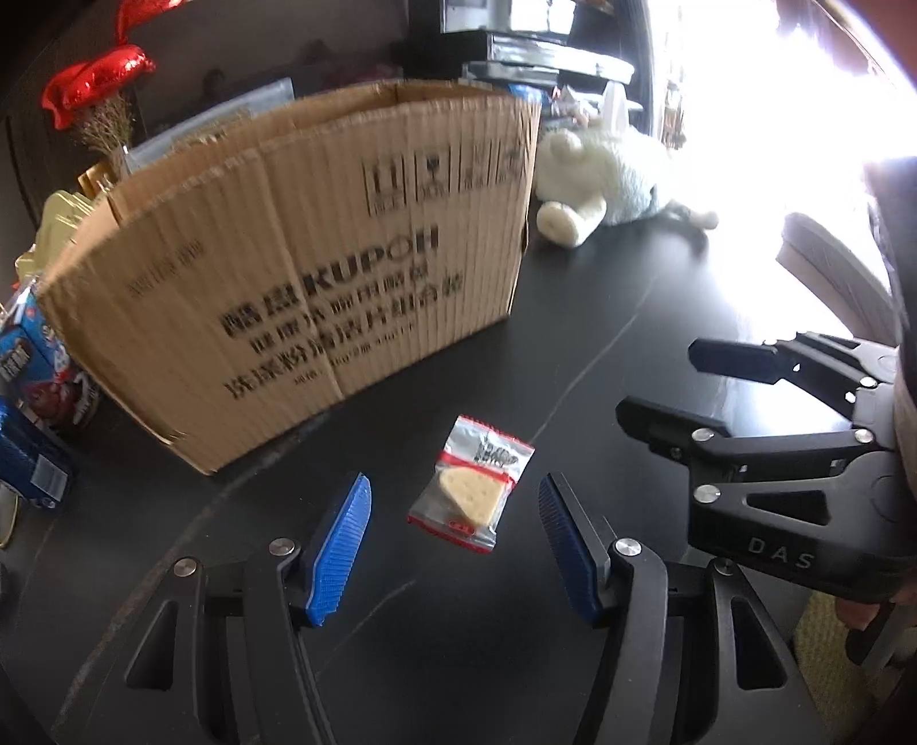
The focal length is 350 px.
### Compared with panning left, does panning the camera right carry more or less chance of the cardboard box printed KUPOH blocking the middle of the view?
less

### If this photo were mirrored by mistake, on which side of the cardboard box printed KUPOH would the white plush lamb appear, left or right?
left

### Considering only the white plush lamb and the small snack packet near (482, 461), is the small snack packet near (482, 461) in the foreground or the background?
the foreground

